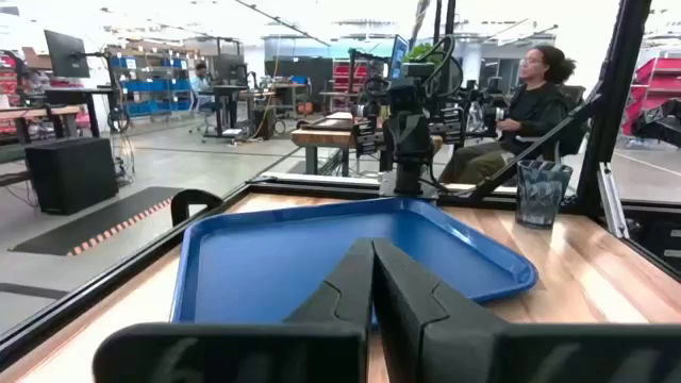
Quick sanity check: point (306, 290) more than 0.62 ft out from the camera? Answer: yes
Please compute the straight-line distance between point (337, 161) and point (221, 110). Roughly is fine. Reply in plain English. Answer: The distance is about 13 ft.
Tell me the distance from the camera to point (158, 211). Roughly is fine. Reply in plain English. Answer: Estimated at 10 ft.
Where along the depth axis is point (308, 161), counting from the camera? Roughly is fine. Reply in plain English. Answer: Estimated at 6 ft.
For this image, determine the depth of point (204, 220). Roughly is fine. Reply in plain English. Answer: Estimated at 2 ft.
Looking at this photo, is point (337, 161) or point (664, 86) farther from where the picture was taken? Reply in plain English. Answer: Point (664, 86), by depth.
